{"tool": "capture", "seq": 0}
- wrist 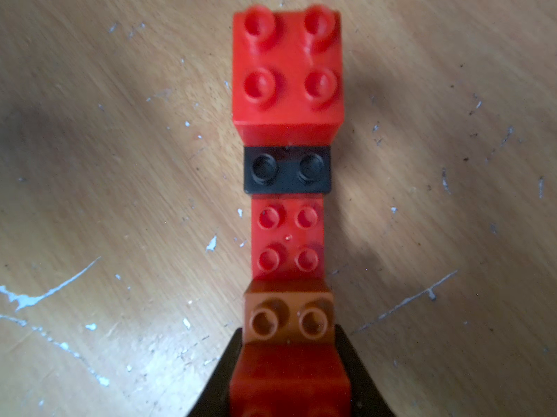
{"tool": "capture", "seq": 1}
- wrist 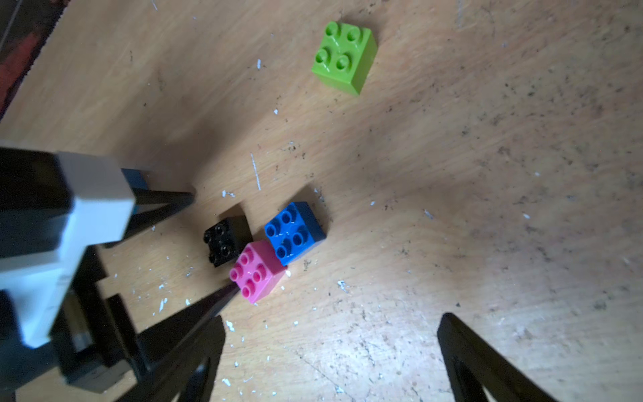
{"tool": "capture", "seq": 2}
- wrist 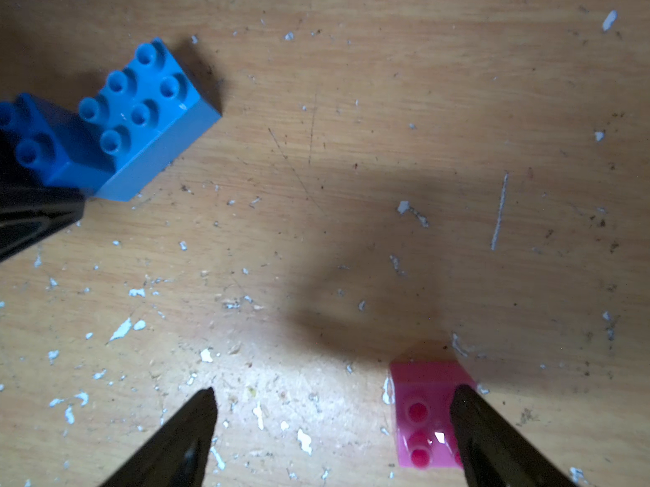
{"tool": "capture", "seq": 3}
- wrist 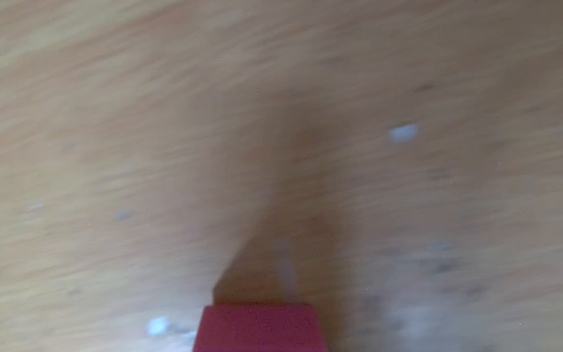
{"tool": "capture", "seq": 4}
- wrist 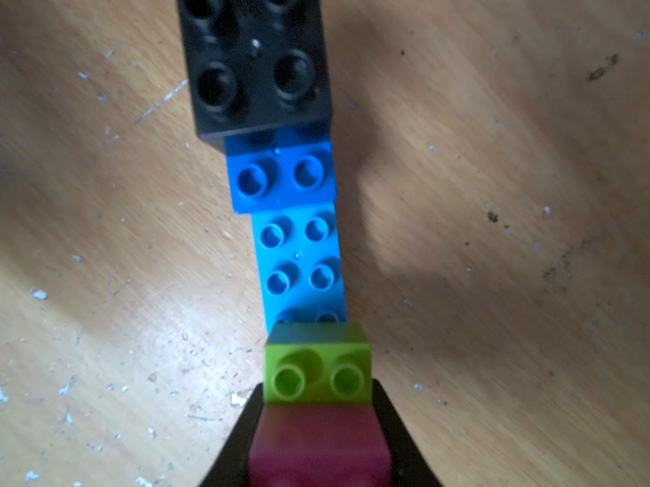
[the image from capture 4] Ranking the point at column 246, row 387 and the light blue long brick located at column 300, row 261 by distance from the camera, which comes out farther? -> The point at column 246, row 387 sits farther back.
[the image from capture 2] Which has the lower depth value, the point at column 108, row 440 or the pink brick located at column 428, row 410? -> That would be the pink brick located at column 428, row 410.
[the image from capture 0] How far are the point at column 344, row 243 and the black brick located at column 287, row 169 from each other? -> Straight line: 5.7 cm.
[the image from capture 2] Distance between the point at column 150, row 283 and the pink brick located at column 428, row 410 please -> Around 13.6 cm.
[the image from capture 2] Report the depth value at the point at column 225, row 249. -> I'd say 13.6 cm.
